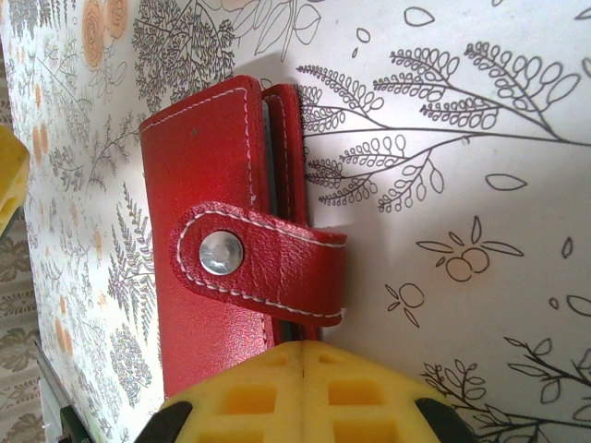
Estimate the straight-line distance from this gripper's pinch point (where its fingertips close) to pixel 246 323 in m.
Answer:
0.02

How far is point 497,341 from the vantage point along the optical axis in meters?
0.07

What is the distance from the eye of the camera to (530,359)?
6.4 cm

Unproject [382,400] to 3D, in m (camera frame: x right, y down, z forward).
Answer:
(0.016, 0.034, 0.067)

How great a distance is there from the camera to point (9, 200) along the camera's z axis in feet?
0.44

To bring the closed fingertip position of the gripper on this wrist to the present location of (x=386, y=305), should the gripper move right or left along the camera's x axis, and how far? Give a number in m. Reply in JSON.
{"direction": "right", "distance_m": 0.019}

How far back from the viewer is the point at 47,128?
320 millimetres

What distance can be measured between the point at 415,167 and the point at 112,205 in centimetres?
19.6

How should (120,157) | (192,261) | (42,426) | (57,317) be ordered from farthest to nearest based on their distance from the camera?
(42,426) > (57,317) > (120,157) > (192,261)

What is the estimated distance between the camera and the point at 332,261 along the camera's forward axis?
0.08 meters

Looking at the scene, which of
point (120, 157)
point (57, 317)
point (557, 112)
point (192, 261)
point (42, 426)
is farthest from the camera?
point (42, 426)

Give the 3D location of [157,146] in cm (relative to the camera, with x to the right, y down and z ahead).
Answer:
(-4.7, -2.5, 12.0)

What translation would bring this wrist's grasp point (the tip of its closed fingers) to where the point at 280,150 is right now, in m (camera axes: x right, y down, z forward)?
(-0.006, -0.054, 0.003)

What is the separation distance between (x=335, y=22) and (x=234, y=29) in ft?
0.14

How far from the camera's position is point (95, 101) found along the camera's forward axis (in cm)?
21.8

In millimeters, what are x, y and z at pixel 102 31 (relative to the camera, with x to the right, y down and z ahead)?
(-108, -104, 196)

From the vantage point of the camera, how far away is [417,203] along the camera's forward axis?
0.08 m

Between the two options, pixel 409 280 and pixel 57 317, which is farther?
pixel 57 317

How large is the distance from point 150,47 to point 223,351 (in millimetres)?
132

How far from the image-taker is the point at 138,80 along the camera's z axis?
0.556ft

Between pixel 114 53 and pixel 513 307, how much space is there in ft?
0.69

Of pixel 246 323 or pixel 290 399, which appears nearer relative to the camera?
pixel 290 399

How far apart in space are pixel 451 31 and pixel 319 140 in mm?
38

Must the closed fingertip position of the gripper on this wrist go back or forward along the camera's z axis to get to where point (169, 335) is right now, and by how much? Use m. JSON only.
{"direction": "forward", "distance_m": 0.038}

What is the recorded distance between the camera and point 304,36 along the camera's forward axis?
0.306 feet

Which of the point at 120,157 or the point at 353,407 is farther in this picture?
the point at 120,157
